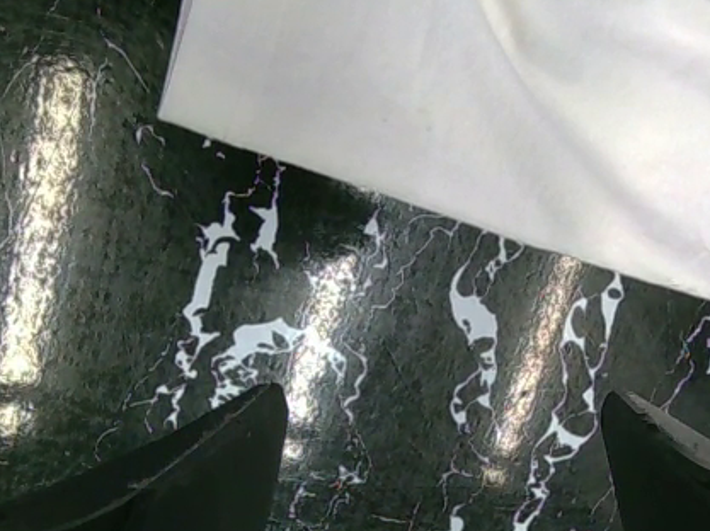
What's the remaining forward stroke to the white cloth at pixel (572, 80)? 5.5 in.
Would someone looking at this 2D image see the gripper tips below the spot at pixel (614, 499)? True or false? False.
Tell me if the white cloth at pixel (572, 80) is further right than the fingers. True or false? True.
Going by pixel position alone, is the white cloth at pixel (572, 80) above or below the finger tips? Above.
